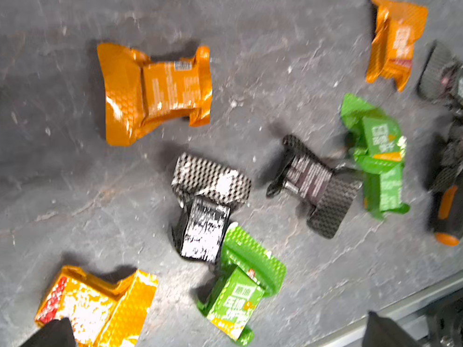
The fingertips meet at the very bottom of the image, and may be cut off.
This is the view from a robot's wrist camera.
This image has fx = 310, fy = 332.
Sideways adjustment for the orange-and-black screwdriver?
My estimate is 247 millimeters right.
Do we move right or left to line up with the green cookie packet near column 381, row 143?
Right!
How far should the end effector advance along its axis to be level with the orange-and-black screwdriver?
200 millimeters forward.
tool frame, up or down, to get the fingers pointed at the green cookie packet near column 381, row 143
It's down in the gripper's frame.
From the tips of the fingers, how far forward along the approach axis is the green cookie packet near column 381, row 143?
Roughly 195 millimeters.
